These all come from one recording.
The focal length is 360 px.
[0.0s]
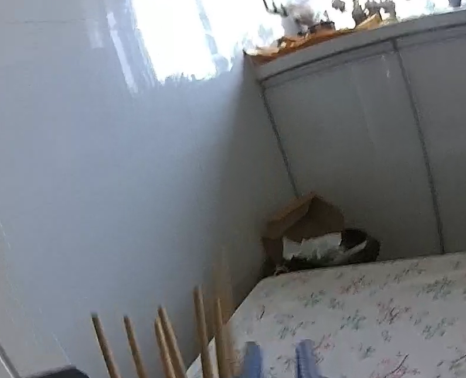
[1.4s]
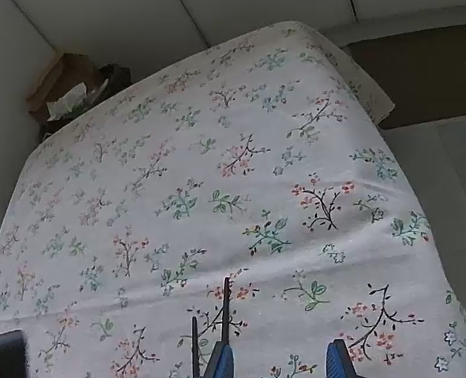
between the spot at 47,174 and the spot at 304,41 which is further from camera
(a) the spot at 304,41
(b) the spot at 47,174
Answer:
(b)
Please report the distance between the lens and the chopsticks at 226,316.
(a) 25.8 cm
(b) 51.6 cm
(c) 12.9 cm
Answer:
(a)
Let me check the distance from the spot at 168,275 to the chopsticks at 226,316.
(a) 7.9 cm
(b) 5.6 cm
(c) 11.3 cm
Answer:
(a)
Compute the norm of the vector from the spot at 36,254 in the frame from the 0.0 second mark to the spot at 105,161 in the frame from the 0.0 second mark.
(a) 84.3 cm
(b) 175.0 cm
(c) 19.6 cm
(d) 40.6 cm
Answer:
(c)
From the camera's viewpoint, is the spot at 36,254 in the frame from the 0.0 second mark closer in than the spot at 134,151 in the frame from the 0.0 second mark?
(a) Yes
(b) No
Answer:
(a)
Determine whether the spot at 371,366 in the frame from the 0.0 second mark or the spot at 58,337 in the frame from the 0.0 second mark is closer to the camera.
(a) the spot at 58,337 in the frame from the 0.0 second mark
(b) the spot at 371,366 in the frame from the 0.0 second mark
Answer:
(b)
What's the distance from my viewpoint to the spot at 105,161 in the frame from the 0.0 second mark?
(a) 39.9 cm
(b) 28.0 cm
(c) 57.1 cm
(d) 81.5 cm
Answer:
(c)
